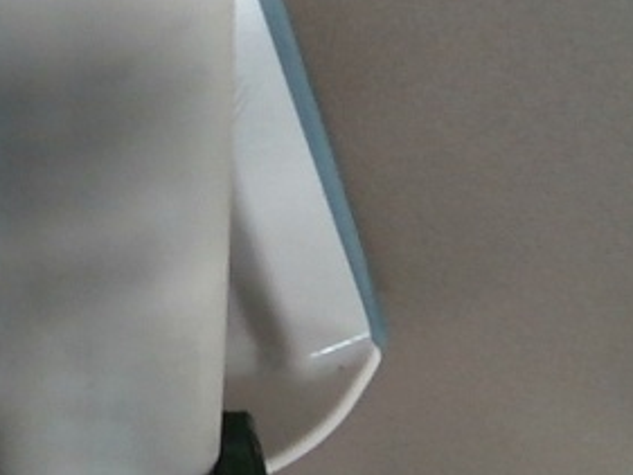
Operator: Now determine: the spot at pixel (201, 147) or the spot at pixel (375, 237), which is farther from the camera?
Robot: the spot at pixel (375, 237)
Operator: Looking at this photo, what's the depth of the spot at (88, 163)?
Robot: about 11.3 cm
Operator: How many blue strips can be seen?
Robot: There is one blue strip.
Operator: Tell me the distance from the viewpoint to the spot at pixel (68, 52).
Robot: about 10.6 cm
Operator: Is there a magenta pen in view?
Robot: No, there isn't one.
Operator: is the spot at pixel (116, 43) further away than 23 cm from cam
(Y/N)
Robot: N
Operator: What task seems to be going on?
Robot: Unclear, perhaps handling a dustpan-like object.
